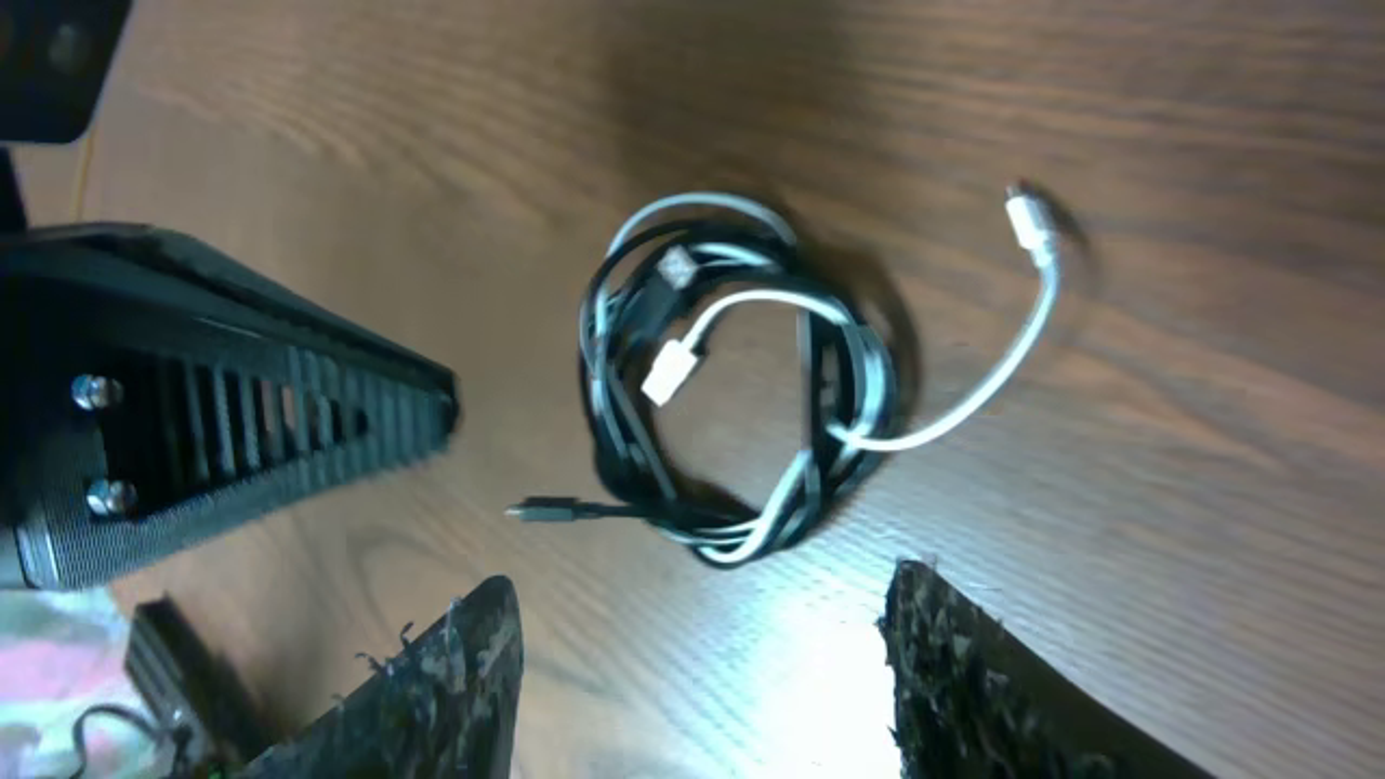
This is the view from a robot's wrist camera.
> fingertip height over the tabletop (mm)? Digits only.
158
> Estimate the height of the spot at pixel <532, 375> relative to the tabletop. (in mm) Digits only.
0
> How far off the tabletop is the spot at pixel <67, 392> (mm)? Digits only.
196
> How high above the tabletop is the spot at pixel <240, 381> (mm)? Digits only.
173
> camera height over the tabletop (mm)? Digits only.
238
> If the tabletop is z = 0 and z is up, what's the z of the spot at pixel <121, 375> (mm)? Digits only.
189
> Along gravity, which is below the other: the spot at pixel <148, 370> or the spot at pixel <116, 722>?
spot at pixel <116, 722>
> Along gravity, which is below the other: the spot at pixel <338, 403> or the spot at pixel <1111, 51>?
spot at pixel <1111, 51>
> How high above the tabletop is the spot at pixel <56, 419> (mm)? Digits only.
197
